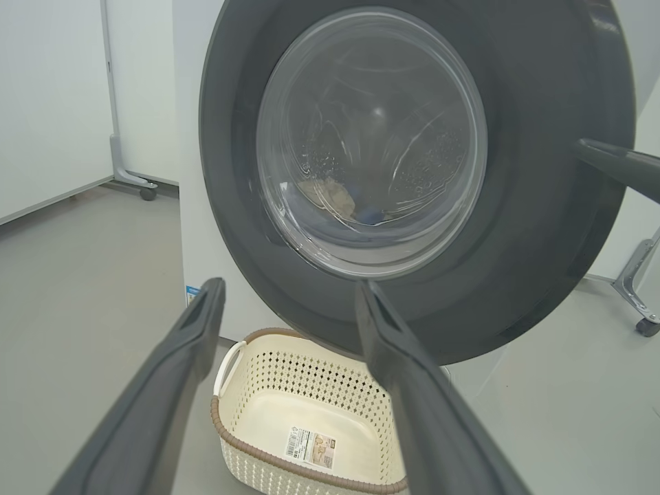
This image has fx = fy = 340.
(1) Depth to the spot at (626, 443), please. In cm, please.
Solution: 71 centimetres
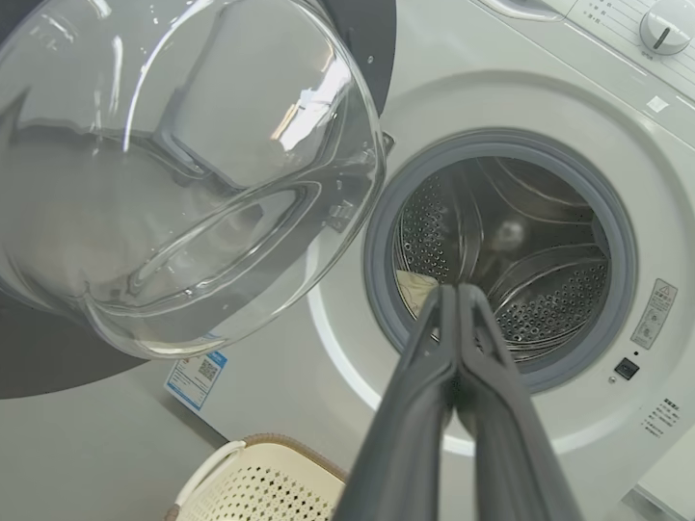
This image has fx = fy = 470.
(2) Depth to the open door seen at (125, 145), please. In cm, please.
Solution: 31 centimetres
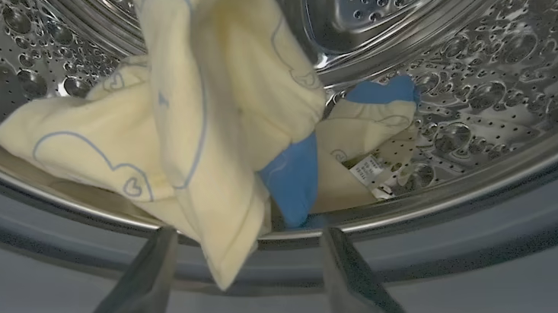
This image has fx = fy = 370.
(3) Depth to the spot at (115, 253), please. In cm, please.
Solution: 18 centimetres
